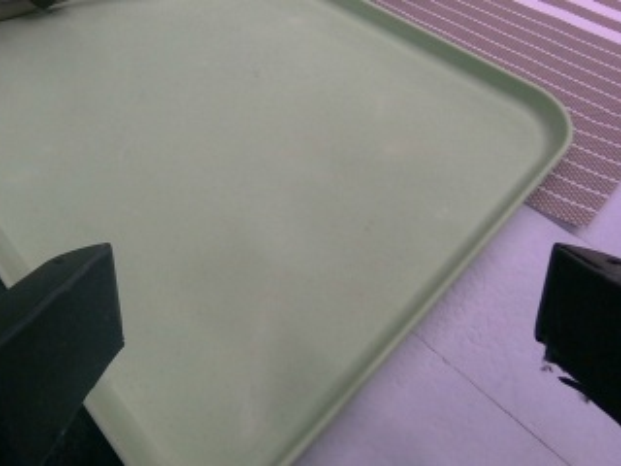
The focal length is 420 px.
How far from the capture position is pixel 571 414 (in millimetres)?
167

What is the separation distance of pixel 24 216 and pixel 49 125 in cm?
6.6

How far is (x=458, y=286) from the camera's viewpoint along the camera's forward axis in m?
0.19

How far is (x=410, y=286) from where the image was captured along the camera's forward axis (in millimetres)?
191

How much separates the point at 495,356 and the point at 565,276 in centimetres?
10.3

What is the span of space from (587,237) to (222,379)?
0.592 ft

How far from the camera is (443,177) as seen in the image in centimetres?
22.1

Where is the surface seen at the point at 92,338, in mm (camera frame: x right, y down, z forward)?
(-40, 20, 76)

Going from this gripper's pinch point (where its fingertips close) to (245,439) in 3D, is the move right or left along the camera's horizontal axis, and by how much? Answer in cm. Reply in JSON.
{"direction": "left", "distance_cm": 2.8}

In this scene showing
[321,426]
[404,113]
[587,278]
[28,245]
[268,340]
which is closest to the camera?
[587,278]

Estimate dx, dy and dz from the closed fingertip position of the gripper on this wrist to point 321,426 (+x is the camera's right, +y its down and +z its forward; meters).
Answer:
(0.001, 0.064, 0.041)

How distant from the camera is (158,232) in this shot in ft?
0.68

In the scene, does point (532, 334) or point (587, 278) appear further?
point (532, 334)

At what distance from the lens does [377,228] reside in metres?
0.21

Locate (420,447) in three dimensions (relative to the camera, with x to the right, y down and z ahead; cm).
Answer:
(4.1, 8.1, 16.0)

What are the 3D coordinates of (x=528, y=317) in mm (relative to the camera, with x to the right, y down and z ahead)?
(94, 36, 187)

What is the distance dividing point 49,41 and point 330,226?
0.24 metres

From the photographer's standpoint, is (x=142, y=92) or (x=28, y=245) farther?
(x=142, y=92)

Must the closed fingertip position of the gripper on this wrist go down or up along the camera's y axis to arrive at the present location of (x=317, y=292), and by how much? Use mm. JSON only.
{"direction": "down", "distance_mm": 20}

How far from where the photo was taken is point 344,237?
204mm

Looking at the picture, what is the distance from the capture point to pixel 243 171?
22.4 centimetres

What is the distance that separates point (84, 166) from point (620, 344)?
24.2 centimetres

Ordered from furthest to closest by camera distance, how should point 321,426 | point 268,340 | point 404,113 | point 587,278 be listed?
1. point 404,113
2. point 268,340
3. point 321,426
4. point 587,278

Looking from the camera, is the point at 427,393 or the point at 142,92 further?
the point at 142,92

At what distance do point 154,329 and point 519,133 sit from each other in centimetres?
21.3

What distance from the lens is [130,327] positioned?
182 mm

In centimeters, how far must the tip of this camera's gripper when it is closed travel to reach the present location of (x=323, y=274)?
8.3
